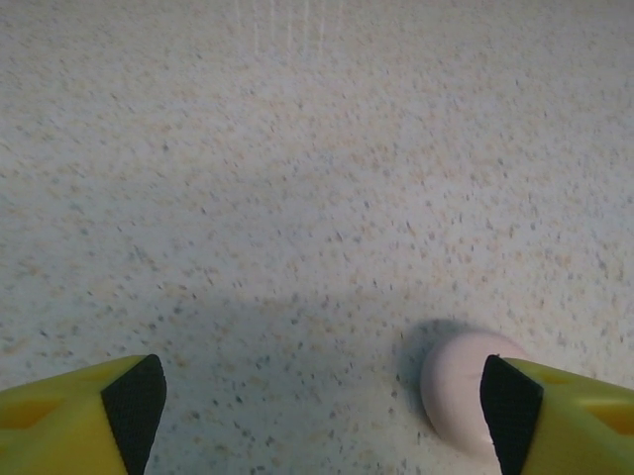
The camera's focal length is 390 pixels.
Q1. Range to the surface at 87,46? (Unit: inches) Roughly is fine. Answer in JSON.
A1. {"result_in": 12}

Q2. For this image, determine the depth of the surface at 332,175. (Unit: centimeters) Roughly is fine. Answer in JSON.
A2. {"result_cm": 23}

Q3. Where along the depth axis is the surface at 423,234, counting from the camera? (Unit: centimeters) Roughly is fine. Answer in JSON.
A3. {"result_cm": 21}

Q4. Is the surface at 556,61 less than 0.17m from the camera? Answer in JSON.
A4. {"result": false}

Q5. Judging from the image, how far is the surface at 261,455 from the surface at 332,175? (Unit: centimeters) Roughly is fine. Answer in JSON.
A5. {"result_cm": 15}

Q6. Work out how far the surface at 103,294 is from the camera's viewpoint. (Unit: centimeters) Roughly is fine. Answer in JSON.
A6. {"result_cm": 18}

